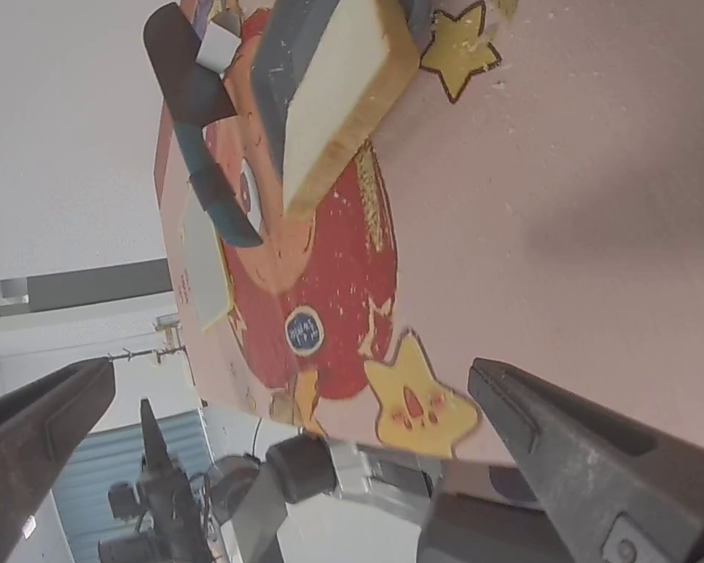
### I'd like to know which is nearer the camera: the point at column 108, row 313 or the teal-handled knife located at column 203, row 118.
Pretty sure it's the teal-handled knife located at column 203, row 118.

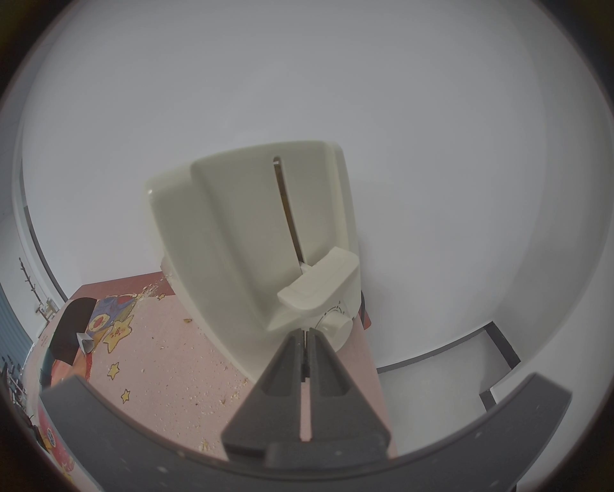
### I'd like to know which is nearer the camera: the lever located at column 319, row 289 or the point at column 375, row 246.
Pretty sure it's the lever located at column 319, row 289.

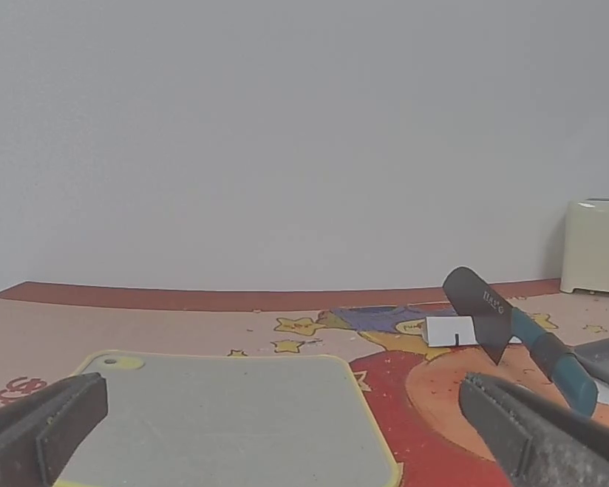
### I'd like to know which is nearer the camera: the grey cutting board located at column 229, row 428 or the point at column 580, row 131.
Pretty sure it's the grey cutting board located at column 229, row 428.

